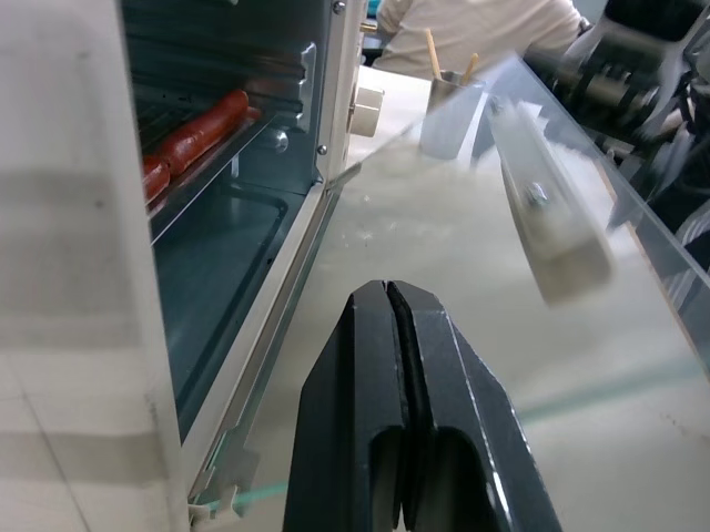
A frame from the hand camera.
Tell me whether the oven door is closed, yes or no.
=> No, it's open.
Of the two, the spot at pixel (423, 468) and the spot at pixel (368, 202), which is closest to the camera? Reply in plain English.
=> That's the spot at pixel (423, 468).
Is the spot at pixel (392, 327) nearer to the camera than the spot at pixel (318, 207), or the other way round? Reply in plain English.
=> the spot at pixel (392, 327)
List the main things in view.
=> Black gripper, toaster oven, sausages, glass door, door handle, cup with sticks, person
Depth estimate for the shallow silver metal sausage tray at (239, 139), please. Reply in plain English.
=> 26.0 centimeters or so.
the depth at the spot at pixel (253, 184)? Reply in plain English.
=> Somewhere near 34.5 centimeters.
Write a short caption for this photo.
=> A black robot gripper hovers over the open glass door of a small oven with sausages inside.
